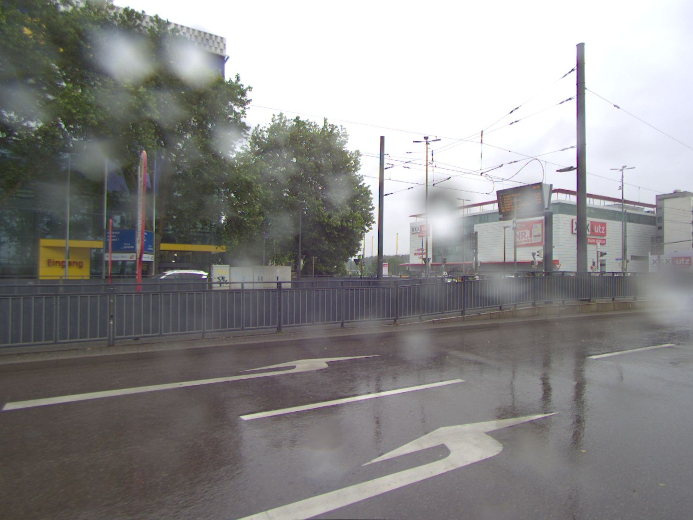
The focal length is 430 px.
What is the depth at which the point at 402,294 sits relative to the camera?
32.4 feet

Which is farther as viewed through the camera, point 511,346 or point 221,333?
point 511,346

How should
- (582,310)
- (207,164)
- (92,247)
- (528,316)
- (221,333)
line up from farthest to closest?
(92,247)
(207,164)
(582,310)
(528,316)
(221,333)

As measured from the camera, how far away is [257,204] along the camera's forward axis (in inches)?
1474

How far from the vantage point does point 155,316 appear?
23.2 feet

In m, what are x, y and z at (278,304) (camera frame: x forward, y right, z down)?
(8.27, -1.32, 0.84)

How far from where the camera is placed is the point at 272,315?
8.15 metres

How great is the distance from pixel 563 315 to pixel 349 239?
3089cm

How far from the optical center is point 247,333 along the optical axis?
25.4 ft

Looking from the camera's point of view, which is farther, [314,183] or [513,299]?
[314,183]

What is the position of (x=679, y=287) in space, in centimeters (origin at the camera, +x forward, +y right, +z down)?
(1725, 1351, 106)

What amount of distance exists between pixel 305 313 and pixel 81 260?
5044 centimetres

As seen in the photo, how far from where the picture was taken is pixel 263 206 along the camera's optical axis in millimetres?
42387

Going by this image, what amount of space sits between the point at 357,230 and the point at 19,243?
3625cm

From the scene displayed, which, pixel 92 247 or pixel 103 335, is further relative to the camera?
pixel 92 247

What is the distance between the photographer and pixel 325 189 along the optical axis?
41.7m

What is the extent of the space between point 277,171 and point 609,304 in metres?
31.4

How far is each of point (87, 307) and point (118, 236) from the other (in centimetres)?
2579

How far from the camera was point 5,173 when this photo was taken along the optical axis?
2391 centimetres

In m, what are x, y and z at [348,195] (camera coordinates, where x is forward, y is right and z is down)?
(41.99, 0.19, -6.06)

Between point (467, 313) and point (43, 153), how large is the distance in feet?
84.0

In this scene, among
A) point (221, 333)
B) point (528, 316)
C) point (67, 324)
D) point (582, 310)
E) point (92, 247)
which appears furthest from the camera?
point (92, 247)

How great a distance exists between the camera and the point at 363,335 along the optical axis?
27.6 feet
